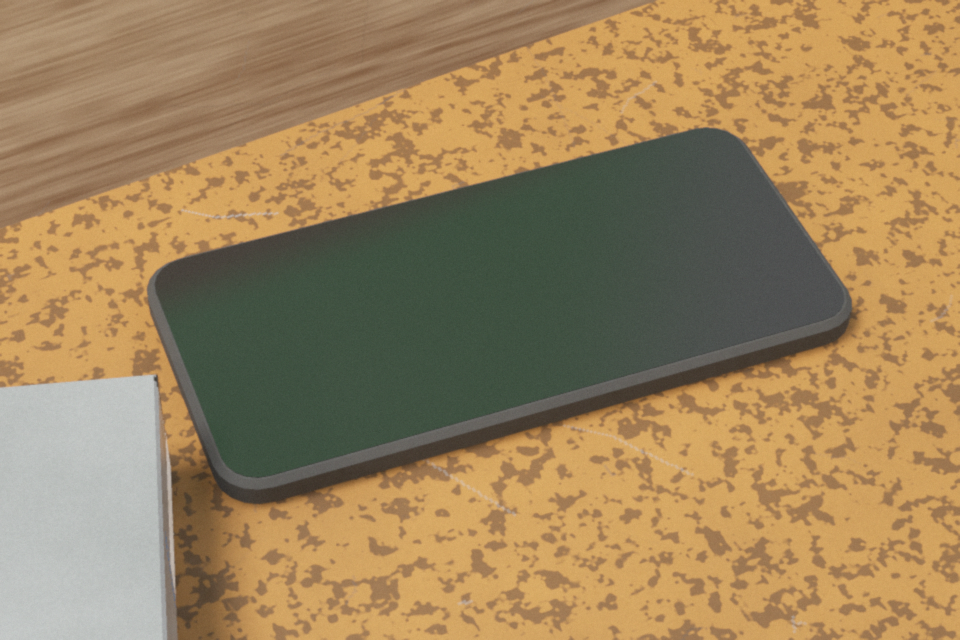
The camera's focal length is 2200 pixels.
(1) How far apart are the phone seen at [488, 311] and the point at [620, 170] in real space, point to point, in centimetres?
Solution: 5.8 centimetres.
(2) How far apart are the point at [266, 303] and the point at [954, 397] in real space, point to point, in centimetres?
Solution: 15.9 centimetres.
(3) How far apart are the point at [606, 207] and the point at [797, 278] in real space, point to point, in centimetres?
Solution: 5.0 centimetres.
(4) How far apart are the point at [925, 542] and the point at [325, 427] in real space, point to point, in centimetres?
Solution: 13.2 centimetres.
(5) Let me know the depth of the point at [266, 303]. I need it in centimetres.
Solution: 50.7 centimetres.
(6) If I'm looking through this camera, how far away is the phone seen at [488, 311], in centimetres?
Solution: 50.6 centimetres.
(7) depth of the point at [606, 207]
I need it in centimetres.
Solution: 53.1 centimetres.
